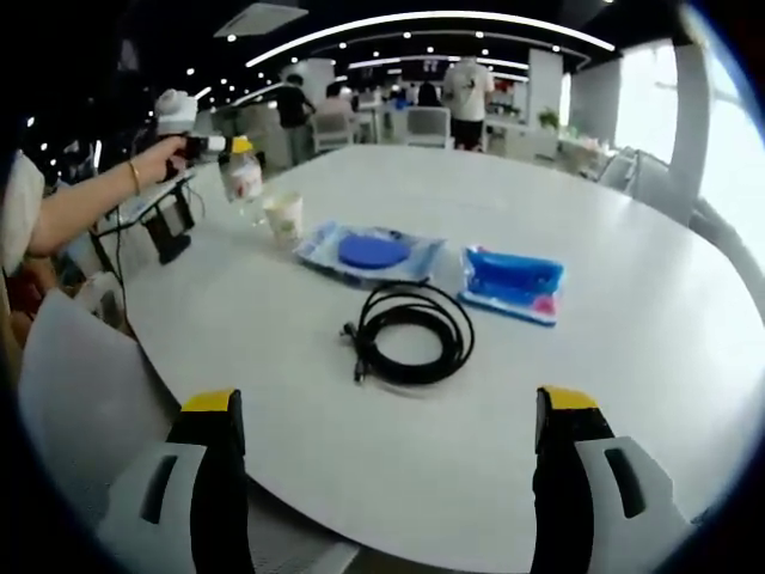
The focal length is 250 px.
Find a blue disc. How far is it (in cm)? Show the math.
Pixel: (365, 251)
Endpoints: (338, 249), (408, 255)
Size in the image = sqrt((408 - 338)^2 + (255 - 249)^2) = 70 px
Actual size: about 10.4 cm
Distance = focal length * actual size / size in the image = 250 * 10.4 / 70 = 37.1 cm
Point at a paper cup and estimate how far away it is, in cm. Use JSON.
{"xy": [282, 208], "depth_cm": 36.9}
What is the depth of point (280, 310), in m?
0.298
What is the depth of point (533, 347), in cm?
23.5
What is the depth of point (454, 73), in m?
1.878
